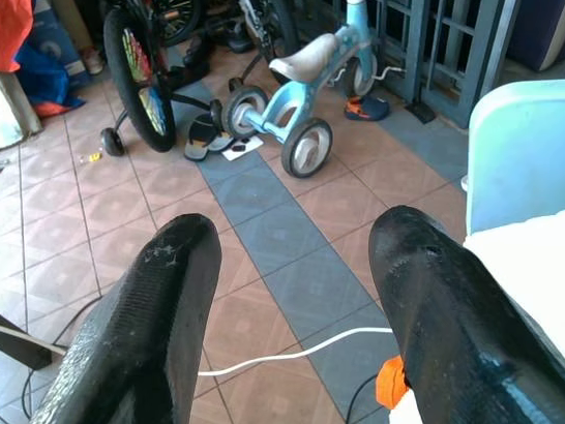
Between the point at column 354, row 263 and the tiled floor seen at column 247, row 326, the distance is 0.295 meters.
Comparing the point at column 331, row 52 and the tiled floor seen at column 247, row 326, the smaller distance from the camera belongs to the tiled floor seen at column 247, row 326.
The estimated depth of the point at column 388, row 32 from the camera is 1.387 meters.
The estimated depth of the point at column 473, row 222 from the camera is 0.430 meters.
